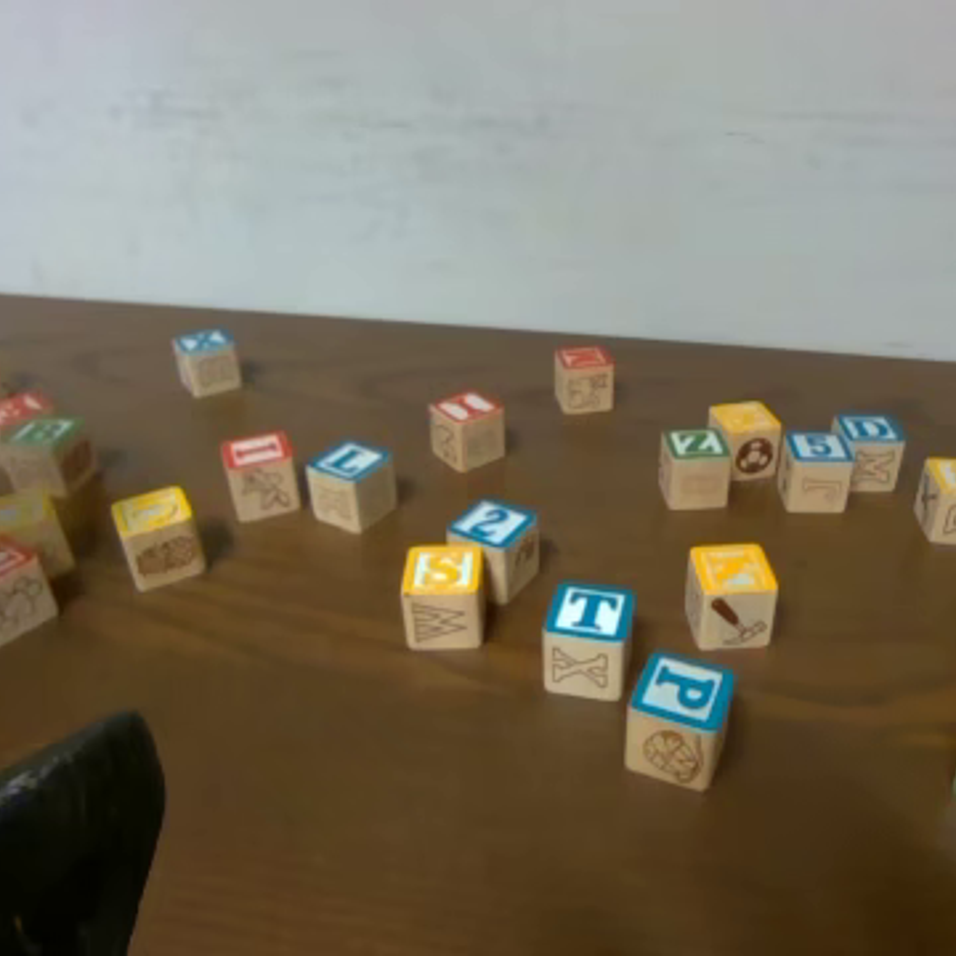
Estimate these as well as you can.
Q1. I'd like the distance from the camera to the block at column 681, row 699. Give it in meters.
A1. 0.281 m

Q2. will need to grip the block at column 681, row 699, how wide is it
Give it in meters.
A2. 0.031 m

